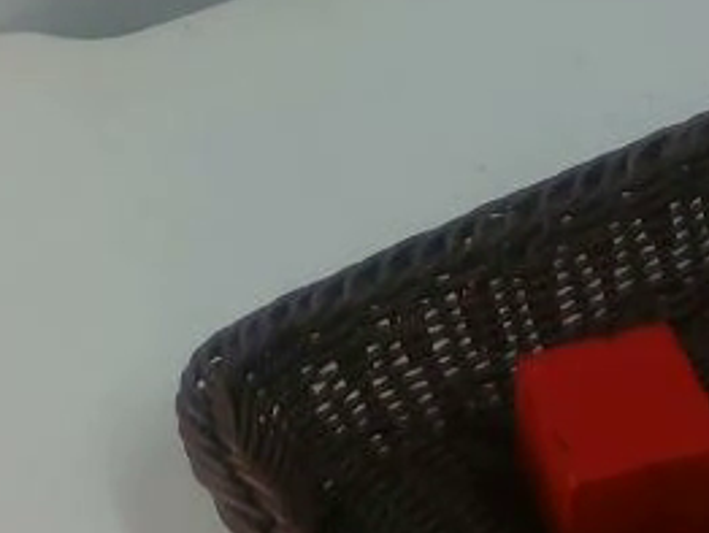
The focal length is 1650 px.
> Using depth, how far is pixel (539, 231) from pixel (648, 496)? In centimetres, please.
10.0 centimetres.
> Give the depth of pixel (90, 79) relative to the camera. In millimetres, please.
692 millimetres.
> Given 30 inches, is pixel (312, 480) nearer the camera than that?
Yes.
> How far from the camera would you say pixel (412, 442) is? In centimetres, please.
53.7 centimetres.
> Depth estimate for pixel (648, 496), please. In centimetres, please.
47.3 centimetres.
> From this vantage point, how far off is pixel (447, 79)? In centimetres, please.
67.9 centimetres.
